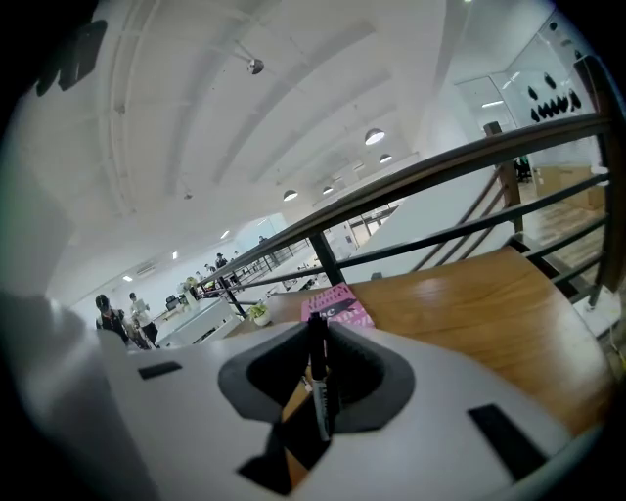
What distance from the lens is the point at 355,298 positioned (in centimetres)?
36.4

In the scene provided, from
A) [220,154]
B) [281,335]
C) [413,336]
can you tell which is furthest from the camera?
[220,154]

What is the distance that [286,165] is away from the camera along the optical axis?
4493mm

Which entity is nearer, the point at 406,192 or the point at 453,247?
the point at 406,192

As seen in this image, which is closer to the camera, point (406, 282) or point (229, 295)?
point (406, 282)

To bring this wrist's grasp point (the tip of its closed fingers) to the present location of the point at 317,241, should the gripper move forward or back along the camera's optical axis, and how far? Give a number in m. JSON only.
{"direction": "forward", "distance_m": 0.505}

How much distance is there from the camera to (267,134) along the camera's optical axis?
2.96m

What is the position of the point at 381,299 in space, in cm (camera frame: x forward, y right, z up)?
(35.5, 16.4, -13.4)

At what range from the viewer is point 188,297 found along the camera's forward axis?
1313 mm

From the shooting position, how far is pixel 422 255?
5.199 ft

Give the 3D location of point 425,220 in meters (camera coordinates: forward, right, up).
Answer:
(1.415, 1.190, 0.313)

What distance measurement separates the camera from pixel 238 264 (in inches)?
39.85

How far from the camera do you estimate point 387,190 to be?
39.5 centimetres

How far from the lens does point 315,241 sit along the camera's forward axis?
615 millimetres

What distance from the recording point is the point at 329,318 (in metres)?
0.34

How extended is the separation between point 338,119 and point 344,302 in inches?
180.97

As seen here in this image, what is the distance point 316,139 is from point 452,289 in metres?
4.83

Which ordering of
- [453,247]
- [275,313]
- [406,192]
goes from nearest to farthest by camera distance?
[406,192] → [275,313] → [453,247]

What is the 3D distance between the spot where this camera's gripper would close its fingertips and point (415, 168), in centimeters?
45.4

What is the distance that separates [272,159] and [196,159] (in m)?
2.16

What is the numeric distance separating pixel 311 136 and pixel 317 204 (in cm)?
318.2

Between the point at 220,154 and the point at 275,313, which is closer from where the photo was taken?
the point at 275,313

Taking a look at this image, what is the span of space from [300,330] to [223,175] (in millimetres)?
4845

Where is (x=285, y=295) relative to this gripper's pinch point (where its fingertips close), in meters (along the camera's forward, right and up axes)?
(0.600, -0.162, -0.179)

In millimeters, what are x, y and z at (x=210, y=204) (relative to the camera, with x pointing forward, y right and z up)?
(3679, -3196, 1291)

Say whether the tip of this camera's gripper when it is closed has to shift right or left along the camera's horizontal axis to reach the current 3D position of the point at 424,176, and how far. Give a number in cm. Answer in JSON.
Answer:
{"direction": "right", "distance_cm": 29.7}

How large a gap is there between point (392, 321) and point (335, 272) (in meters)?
0.37
